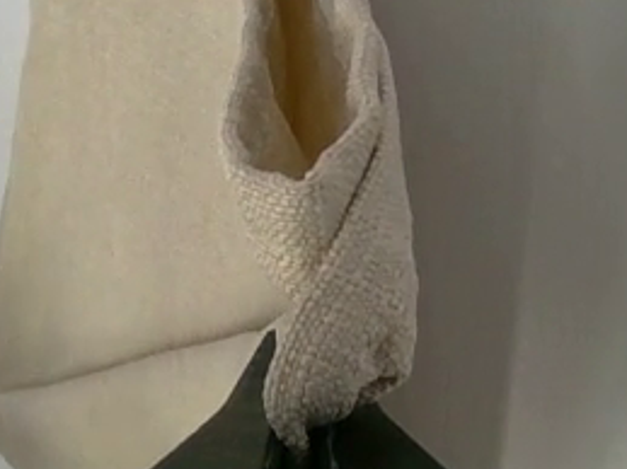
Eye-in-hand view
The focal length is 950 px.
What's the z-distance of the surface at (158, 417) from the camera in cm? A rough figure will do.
27 centimetres.
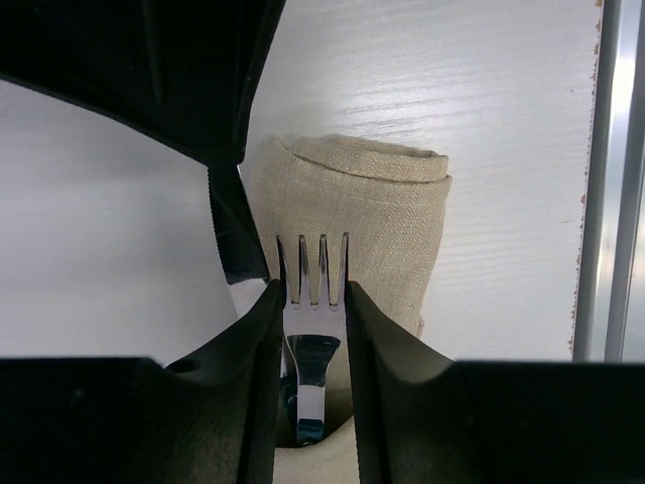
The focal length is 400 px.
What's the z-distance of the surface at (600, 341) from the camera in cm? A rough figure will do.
22 centimetres.
